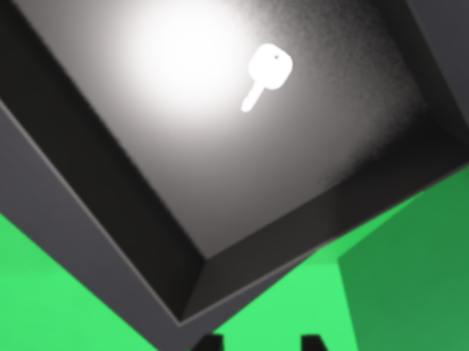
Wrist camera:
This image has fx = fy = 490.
* **horizontal and vertical end effector correction for the bin seen at (169, 51):** left 3.0in, up 3.1in
* **jaw tips to the key seen at (267, 71) forward along the gripper's pointing direction:** 8.7in
* **the bin seen at (169, 51) offset from fingertips along pointing direction:** 8.7in
* **pixel (52, 132) relative offset (hand frame):** left 5.3in, up 1.4in, forward 6.4in
* **alignment offset from the tool axis to pixel (260, 35):** left 0.6in, up 3.5in
* **pixel (260, 35) depth estimate:** 12.9in
* **wrist cam up-down from the gripper axis to the key seen at (267, 71):** up 2.6in
